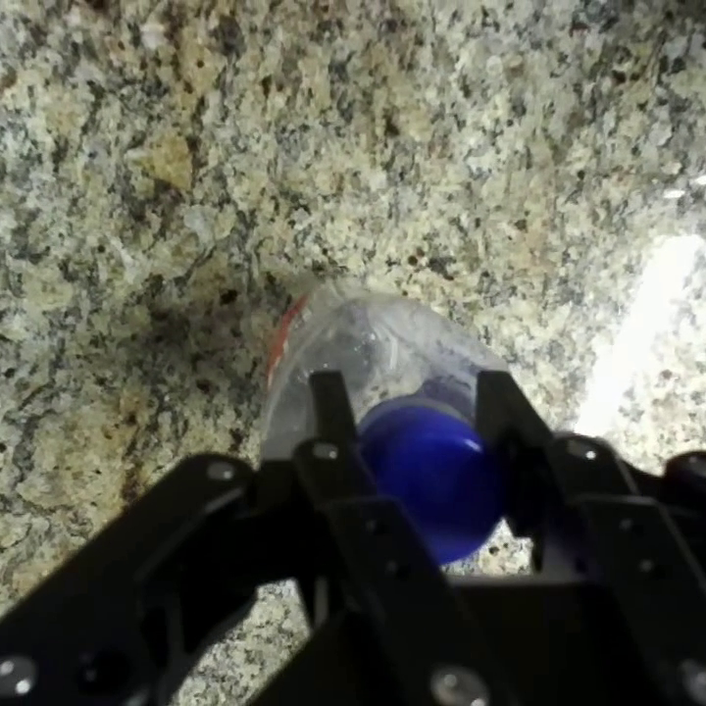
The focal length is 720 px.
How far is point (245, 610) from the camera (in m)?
0.124
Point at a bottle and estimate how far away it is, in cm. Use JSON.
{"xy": [358, 331], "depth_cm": 19.1}
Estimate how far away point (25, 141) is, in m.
0.300
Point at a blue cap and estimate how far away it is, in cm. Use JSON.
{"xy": [432, 467], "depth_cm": 14.1}
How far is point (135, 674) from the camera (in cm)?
8.3
